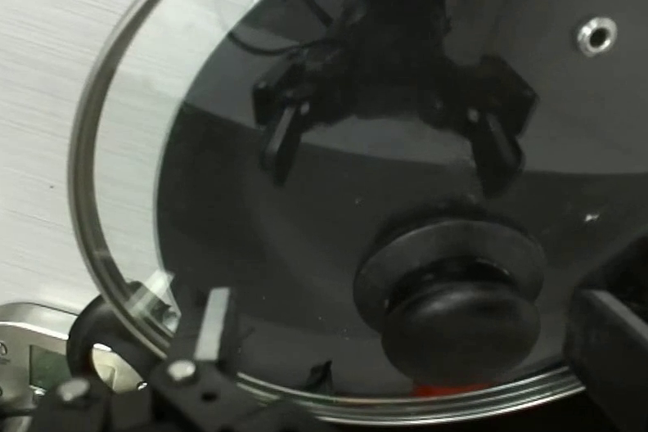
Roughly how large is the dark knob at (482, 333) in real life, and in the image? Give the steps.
Physical span ≈ 4.5 cm
Opposite edges: (382, 333), (538, 333)
Apparent span = 538 - 382 = 156 px
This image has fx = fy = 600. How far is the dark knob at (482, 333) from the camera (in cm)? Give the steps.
Distance from the camera = focal length · physical span / apparent span = 600 · 4.5 / 156 = 17.3 cm
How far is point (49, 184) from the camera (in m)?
0.368
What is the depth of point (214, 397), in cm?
10.8
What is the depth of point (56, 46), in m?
0.315
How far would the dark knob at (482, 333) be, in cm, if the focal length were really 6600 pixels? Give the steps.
Distance from the camera = focal length · physical span / apparent span = 6600 · 4.5 / 156 = 190.4 cm
